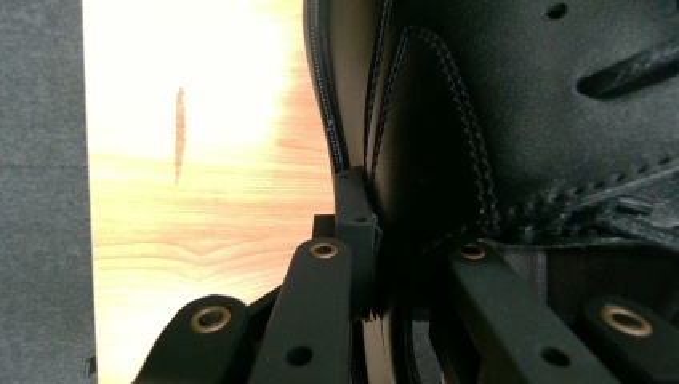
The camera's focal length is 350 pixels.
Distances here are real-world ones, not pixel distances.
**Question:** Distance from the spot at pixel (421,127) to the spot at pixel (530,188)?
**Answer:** 1.0 in

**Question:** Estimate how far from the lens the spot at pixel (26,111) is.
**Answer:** 33.8 in

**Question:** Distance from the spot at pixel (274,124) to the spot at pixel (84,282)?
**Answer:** 36.5 in

